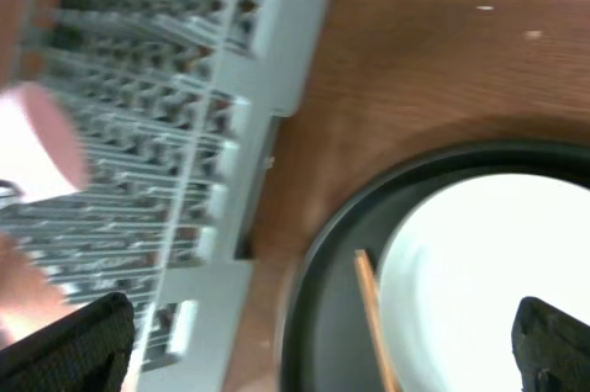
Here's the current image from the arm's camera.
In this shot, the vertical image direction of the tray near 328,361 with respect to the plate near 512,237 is down.
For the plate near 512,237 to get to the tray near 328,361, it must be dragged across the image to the left.
